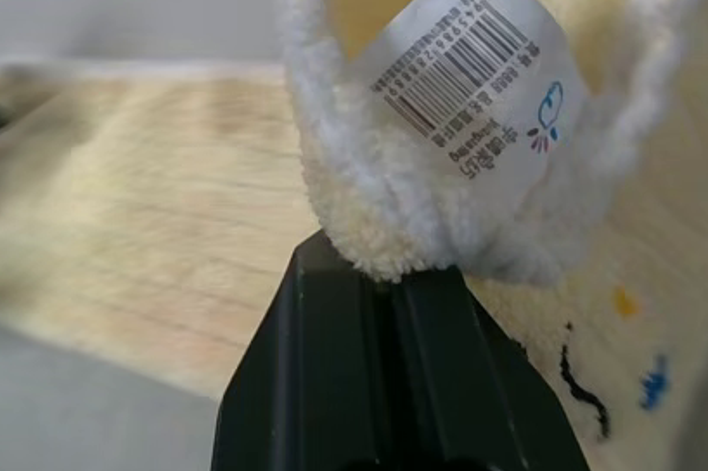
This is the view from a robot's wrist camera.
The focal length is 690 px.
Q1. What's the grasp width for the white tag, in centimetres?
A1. about 2.7 centimetres

